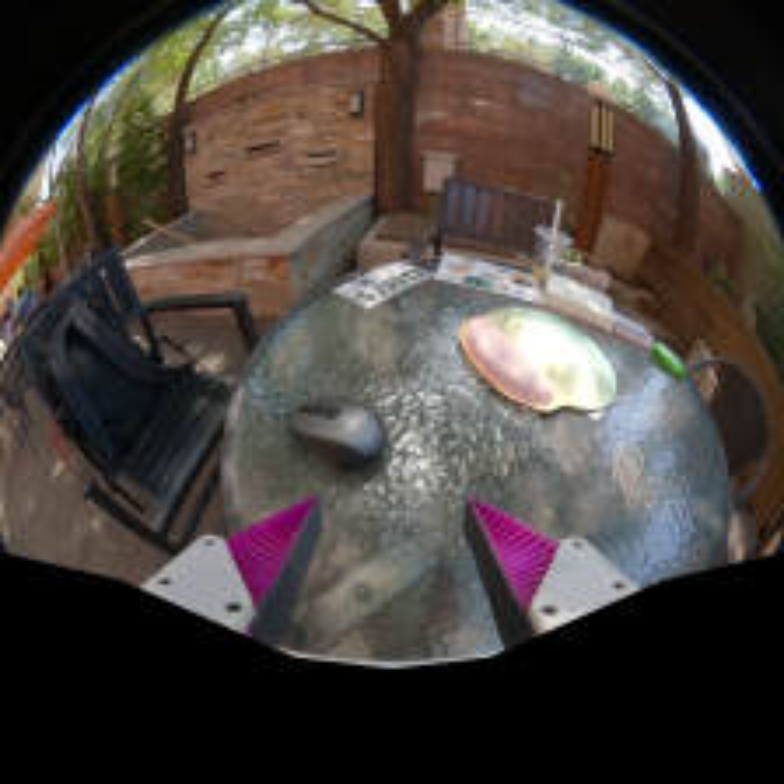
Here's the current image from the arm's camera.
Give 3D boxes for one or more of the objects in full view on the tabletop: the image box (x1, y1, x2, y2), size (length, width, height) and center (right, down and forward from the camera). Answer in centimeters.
black computer mouse: [290, 396, 388, 472], [8.4, 5.1, 3.6], [-4.8, 3.8, 26.7] cm

